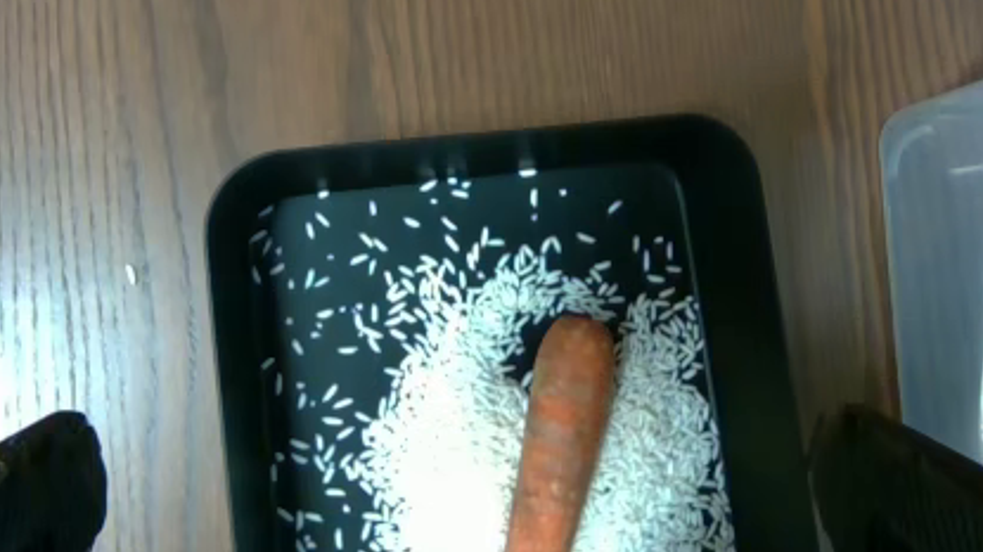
**Question:** If the gripper is at the image centre, which way, right or left, must it move in the image to reach the black tray near (671,164)?
[A] right
[B] left
**Answer:** [A] right

**Question:** After a top-bottom mirror of this image, would the part of the black tray near (671,164) sit in the right or left half?
[A] right
[B] left
**Answer:** [A] right

**Question:** Would shifting the gripper slightly leftward, as seen by the camera, bring it nearer to the carrot?
[A] yes
[B] no
**Answer:** [B] no

